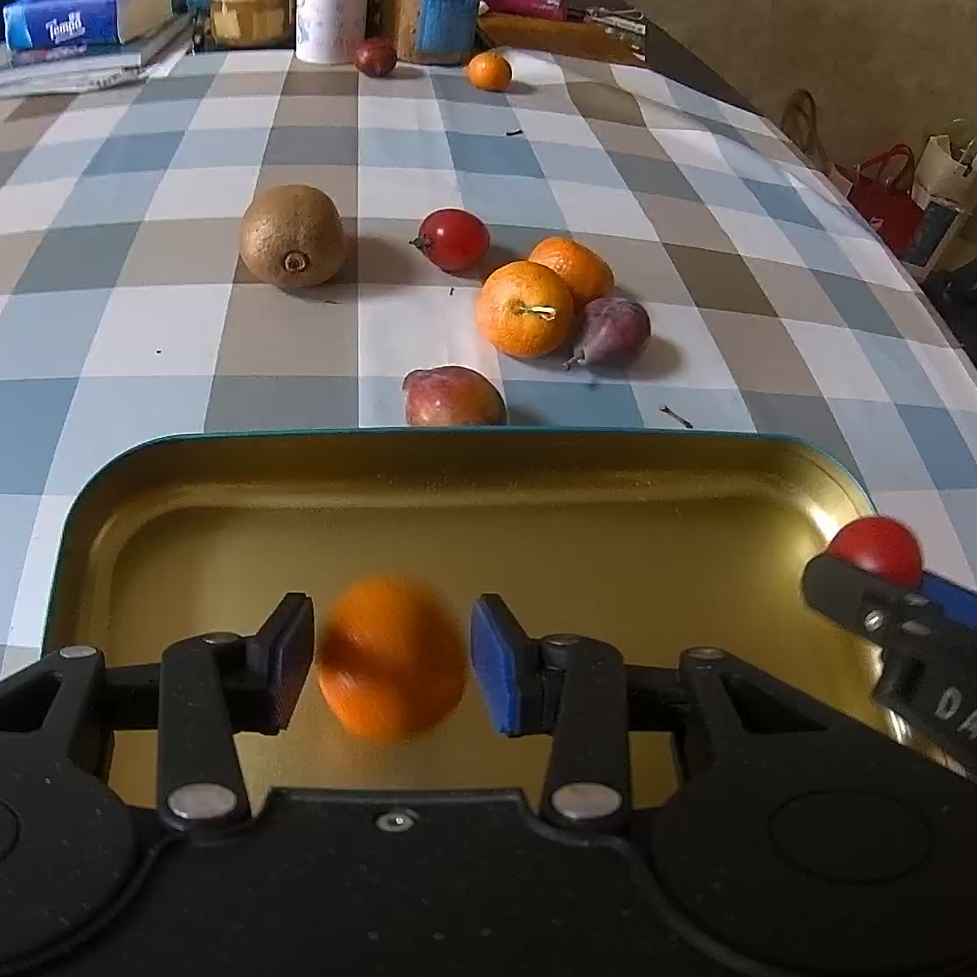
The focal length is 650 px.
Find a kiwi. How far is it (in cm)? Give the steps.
Position in the image: (293, 228)
Edges: (239, 236), (344, 236)
Size in the image = 344 - 239 = 105 px
Actual size ~ 4.9 cm
Depth = focal length * actual size / size in the image = 650 * 4.9 / 105 = 30.3 cm
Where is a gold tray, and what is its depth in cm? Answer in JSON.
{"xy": [656, 543], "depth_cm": 23.8}
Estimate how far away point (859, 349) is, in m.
0.335
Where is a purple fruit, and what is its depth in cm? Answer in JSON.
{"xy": [618, 322], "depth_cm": 27.3}
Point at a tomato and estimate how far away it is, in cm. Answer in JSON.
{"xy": [875, 543], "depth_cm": 15.7}
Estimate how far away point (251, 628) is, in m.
0.207
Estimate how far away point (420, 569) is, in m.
0.225
